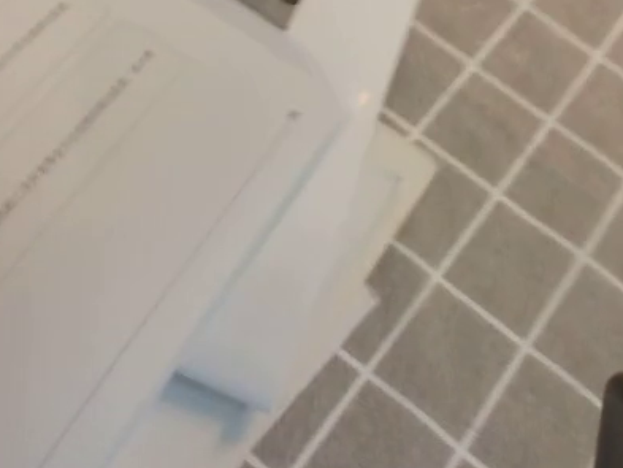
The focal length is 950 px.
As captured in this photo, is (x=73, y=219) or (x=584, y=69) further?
(x=584, y=69)

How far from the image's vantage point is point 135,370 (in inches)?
11.77

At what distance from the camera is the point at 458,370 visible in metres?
0.376

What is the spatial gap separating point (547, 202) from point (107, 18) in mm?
207

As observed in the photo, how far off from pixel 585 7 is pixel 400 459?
0.883 feet

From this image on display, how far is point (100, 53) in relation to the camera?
34.5 centimetres

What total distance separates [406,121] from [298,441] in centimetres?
15.7

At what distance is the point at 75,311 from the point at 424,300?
0.483 ft

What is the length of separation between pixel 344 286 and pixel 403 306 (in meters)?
0.026

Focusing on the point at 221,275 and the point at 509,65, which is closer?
the point at 221,275

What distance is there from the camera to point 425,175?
418 millimetres

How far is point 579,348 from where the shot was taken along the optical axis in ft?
1.293

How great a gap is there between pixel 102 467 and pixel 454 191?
199 millimetres

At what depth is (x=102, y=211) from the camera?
317mm

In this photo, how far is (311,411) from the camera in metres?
0.352

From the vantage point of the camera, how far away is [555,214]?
0.425 metres

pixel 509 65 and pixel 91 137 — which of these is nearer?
pixel 91 137

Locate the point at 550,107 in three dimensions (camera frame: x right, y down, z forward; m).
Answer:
(0.114, -0.061, 0.455)

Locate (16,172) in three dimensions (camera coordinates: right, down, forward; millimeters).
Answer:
(-97, -20, 315)

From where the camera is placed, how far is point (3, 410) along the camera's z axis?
0.289m

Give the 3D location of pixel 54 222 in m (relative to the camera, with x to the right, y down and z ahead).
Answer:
(-0.084, -0.004, 0.311)
